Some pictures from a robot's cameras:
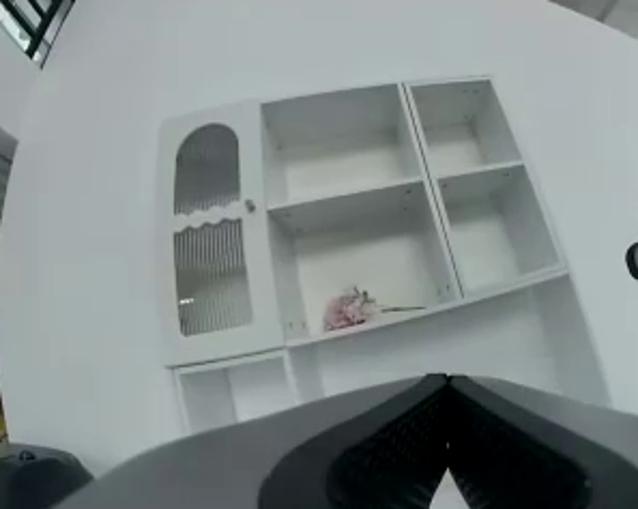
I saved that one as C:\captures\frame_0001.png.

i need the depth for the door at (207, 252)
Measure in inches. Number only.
31.5
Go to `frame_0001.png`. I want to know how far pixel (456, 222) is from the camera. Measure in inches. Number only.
36.9
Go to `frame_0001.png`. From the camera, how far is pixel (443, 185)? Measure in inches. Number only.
31.4
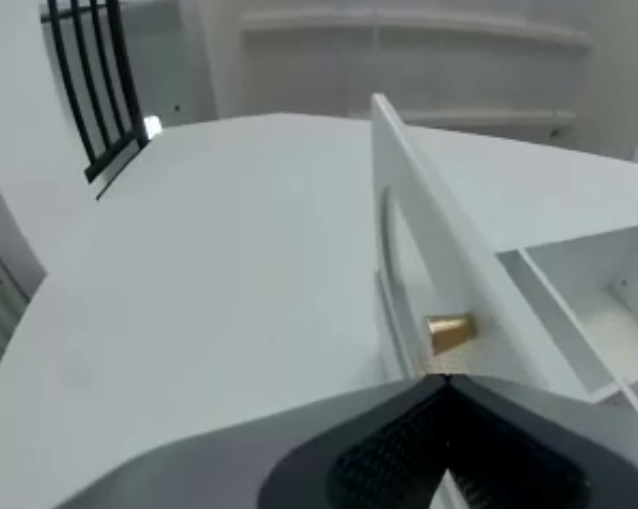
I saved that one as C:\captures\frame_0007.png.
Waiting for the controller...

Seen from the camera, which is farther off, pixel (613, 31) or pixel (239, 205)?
pixel (613, 31)
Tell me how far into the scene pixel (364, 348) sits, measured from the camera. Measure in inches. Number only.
27.4
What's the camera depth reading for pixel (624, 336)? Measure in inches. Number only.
21.5
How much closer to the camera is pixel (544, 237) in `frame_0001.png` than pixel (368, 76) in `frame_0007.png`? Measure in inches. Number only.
129.1
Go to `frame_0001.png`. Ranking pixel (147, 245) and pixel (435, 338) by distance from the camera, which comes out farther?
pixel (147, 245)
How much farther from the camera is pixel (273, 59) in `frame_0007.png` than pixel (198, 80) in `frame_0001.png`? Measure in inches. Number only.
104.4
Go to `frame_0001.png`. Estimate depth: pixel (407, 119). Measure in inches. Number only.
31.2
